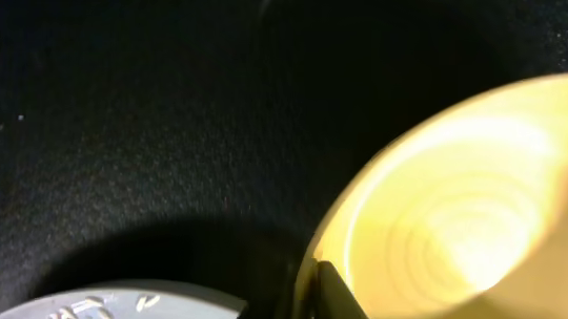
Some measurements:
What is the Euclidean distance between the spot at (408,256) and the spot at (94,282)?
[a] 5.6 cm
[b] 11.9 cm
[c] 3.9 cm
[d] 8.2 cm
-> b
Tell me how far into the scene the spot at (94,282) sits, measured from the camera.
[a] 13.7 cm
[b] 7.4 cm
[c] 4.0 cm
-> a
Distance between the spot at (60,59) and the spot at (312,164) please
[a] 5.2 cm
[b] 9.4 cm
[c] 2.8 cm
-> b
